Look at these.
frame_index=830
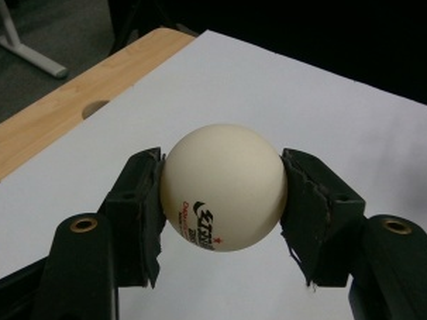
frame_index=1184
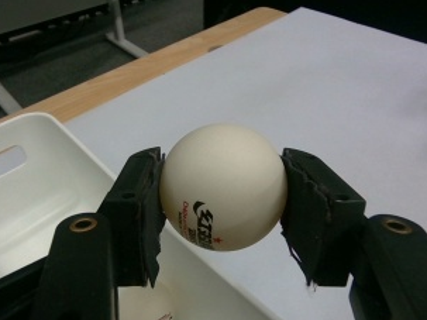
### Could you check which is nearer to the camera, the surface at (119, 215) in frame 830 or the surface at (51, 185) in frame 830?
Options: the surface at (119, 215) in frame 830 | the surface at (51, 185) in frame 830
the surface at (119, 215) in frame 830

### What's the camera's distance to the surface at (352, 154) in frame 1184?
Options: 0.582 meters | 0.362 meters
0.362 meters

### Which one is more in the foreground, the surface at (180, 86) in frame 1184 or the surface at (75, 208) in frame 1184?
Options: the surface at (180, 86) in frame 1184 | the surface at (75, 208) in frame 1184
the surface at (75, 208) in frame 1184

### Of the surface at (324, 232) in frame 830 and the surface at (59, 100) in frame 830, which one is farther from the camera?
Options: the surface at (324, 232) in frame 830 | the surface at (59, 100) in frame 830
the surface at (59, 100) in frame 830

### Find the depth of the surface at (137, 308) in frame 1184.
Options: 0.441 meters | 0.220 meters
0.220 meters

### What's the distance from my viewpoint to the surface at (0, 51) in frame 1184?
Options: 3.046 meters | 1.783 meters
1.783 meters

